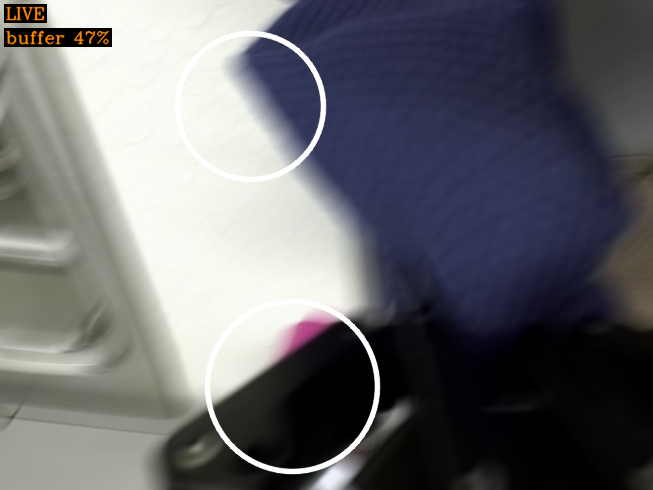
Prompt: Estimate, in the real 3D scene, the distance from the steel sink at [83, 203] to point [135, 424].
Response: 315 mm.

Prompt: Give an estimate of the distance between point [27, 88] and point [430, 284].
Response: 275 mm.

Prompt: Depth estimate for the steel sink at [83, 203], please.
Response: 351 mm.

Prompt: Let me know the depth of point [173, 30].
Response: 261 mm.

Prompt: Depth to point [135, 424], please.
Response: 565 mm.

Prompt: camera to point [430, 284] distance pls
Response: 135 mm.

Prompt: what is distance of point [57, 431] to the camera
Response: 572 mm.

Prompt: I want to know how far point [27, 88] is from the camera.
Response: 295 mm.

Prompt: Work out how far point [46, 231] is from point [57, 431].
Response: 222 mm.

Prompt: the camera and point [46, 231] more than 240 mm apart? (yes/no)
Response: Yes.

